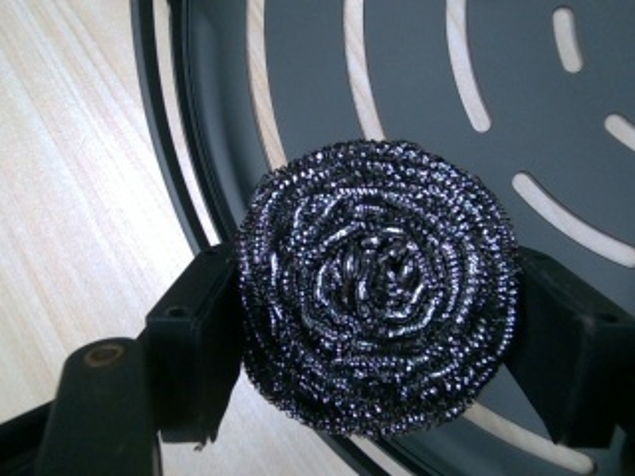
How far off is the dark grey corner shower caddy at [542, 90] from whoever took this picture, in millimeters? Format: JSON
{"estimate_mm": 161}

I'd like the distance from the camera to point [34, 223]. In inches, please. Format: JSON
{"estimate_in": 7.4}

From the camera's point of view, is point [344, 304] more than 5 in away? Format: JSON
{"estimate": false}

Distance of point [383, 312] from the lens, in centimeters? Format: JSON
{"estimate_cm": 7.3}

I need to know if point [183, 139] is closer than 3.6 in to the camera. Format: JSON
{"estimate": false}

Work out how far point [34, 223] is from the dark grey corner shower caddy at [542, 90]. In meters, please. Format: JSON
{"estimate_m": 0.216}

